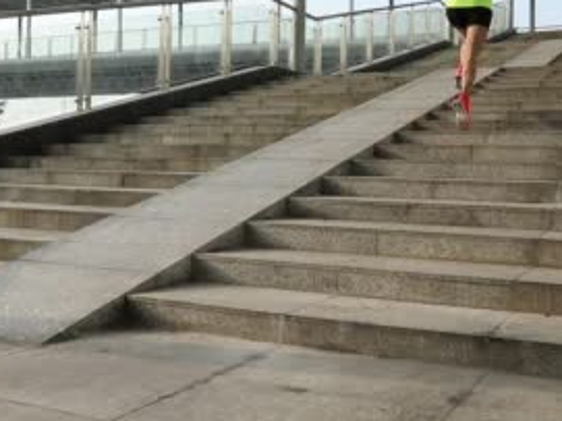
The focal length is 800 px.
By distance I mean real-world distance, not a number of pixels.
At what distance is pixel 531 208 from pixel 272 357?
222cm

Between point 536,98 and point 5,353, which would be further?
point 536,98

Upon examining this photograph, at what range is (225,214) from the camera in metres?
5.52

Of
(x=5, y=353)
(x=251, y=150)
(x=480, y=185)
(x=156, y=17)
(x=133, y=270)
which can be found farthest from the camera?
(x=156, y=17)

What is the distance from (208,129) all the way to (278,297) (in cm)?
477

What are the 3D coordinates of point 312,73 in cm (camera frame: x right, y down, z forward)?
(58, -252, 1461)

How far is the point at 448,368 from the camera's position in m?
3.55

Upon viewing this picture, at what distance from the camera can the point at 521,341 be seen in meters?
3.45

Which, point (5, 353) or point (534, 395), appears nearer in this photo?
point (534, 395)

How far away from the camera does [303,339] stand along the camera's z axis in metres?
3.91

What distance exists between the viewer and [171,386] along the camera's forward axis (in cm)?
336

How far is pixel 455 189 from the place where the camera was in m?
5.72

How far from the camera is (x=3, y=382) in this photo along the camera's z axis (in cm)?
344

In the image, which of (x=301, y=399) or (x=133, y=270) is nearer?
(x=301, y=399)

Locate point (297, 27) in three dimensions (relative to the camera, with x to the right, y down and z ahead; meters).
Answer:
(0.29, -3.19, 13.85)

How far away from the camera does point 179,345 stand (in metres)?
3.99

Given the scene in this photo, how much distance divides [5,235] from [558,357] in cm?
404

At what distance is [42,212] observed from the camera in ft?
20.4

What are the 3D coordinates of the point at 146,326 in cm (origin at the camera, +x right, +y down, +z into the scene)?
(-72, 62, 435)

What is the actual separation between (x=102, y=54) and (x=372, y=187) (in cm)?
460

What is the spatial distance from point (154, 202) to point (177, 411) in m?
3.13

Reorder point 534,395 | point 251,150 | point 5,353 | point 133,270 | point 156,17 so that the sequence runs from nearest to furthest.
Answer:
point 534,395
point 5,353
point 133,270
point 251,150
point 156,17

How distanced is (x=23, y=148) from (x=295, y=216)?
159 inches
